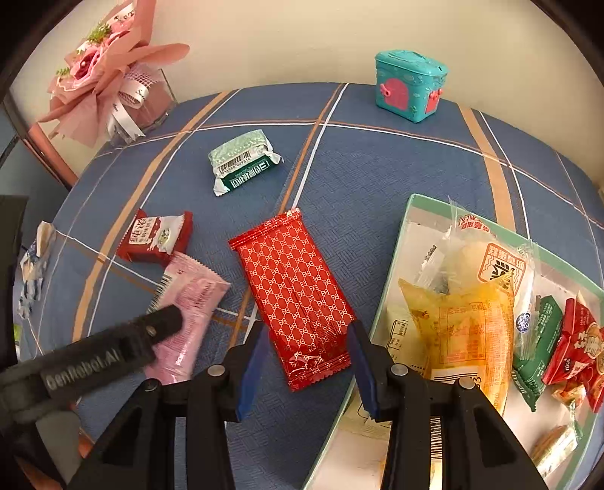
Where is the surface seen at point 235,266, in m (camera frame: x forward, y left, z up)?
(0.178, 0.056, -0.001)

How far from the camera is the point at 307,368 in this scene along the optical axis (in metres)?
0.135

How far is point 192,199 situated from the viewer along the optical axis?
216 millimetres

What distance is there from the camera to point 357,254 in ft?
0.552

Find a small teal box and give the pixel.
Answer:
[410, 87]

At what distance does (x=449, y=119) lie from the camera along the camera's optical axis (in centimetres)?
23.1

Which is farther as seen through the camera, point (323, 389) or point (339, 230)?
point (339, 230)

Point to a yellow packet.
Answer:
[464, 328]

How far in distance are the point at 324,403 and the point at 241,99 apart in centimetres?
42.5

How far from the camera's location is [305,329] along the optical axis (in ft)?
0.473

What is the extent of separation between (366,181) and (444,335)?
0.508 ft

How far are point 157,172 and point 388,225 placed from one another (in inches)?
11.69

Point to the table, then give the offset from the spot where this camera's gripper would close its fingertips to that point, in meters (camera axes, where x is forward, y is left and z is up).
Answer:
[378,170], offset (0.068, -0.066, 0.126)

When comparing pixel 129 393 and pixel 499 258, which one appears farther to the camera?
pixel 129 393

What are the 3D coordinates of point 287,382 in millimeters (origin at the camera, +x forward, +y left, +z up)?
(138, 12, -76)

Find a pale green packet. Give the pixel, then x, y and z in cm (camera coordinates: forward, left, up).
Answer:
(242, 166), at (19.7, 6.0, 9.2)

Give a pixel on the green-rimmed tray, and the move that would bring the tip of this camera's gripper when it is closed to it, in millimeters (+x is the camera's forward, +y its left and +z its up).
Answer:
(393,264), offset (3, -51, 37)

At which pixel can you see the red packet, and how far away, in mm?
(295,290), 155 mm

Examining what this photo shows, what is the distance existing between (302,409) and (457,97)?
1.614ft

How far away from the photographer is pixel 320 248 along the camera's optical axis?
174 mm

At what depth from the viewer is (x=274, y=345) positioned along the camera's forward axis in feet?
0.466

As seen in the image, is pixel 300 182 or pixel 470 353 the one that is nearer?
pixel 470 353

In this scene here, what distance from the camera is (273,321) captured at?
14.7 centimetres
